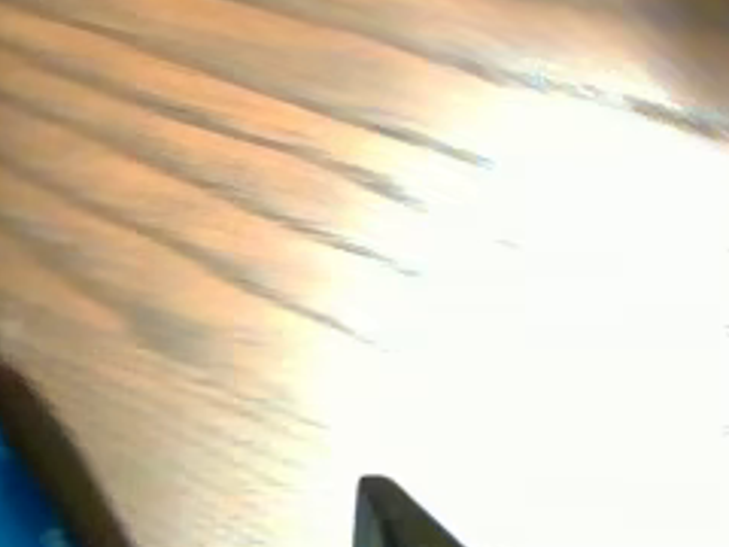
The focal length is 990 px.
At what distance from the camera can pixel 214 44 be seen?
15.5cm

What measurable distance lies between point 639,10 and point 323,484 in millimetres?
95

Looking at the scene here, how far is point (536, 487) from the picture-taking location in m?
0.16

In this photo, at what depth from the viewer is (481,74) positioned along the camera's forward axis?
14.1 cm

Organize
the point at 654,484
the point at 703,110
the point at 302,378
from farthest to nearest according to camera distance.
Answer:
the point at 302,378
the point at 654,484
the point at 703,110

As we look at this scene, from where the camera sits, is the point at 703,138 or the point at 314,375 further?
the point at 314,375

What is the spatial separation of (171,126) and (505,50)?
0.06 m

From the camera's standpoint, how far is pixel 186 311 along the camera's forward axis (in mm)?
179

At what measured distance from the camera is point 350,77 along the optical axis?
5.84 inches

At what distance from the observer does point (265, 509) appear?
0.19m

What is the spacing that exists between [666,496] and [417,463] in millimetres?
37

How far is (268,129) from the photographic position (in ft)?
0.52

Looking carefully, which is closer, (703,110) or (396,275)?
(703,110)

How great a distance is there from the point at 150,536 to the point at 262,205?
0.274ft

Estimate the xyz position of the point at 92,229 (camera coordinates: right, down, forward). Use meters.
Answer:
(-0.051, -0.008, 0.181)

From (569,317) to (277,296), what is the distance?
4.7 centimetres

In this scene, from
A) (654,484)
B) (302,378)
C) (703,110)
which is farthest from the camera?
(302,378)

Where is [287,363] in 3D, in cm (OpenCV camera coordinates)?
(-1.4, 1.5, 17.3)

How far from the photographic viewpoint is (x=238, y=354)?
0.18 metres

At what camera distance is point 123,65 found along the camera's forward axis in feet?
0.54

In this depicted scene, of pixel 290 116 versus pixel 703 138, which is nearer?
pixel 703 138

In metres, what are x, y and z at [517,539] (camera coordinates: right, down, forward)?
(0.023, 0.041, 0.166)

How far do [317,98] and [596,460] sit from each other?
6.6cm
